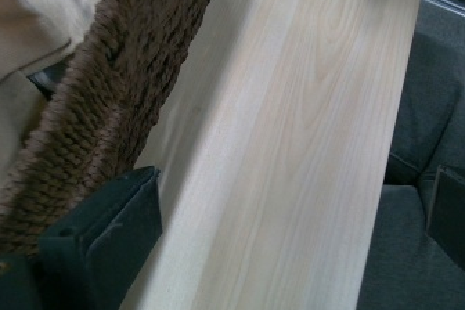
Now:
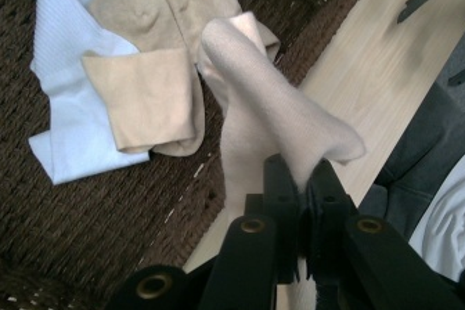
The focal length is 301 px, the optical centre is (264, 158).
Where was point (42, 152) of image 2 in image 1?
out of view
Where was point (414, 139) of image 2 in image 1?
[424, 108]
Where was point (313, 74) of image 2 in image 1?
[236, 47]
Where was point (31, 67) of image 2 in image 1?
out of view
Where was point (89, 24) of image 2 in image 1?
out of view
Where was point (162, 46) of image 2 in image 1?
out of view
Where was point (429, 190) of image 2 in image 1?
out of view
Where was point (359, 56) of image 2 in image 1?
[297, 8]
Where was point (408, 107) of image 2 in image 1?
[395, 55]
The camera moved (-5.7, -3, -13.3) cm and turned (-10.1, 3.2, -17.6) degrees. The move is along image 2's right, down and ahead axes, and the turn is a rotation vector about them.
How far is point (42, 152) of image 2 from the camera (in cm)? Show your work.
In image 1: out of view, so can't triangulate
Depth by eye ~ 26.0 cm
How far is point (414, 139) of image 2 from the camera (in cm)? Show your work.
In image 1: (424, 108)
Lens distortion: small
Without the rotation = (424, 108) rotated by (10.1, -3.2, 17.6) degrees = (423, 104)
Parallax in y = 104 - 139 = -35 px
Pixels from centre = 104 - 158 = -54 px
Depth = (focal length * move down - pixels from centre * move ahead) / parallax = (301 * (-3) - (-54) * (-13.3)) / (-35) = (-903 - 718.2) / (-35) = -1621.2 / (-35) = 46.3 cm
